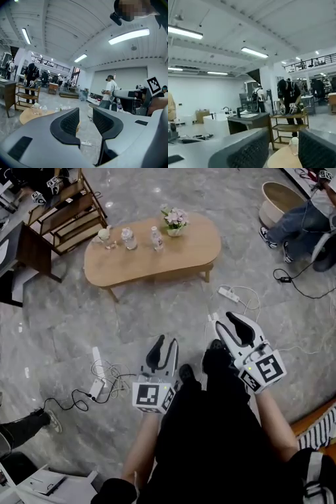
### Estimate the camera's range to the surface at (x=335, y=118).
233 cm.

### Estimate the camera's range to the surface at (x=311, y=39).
294 cm.

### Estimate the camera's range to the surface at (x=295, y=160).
78 cm.

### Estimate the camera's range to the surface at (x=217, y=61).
476 cm.

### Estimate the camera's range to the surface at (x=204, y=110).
542 cm.

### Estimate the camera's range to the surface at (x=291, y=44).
341 cm.

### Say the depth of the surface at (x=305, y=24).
222 cm.

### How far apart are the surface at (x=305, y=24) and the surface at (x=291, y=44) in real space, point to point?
120 cm.

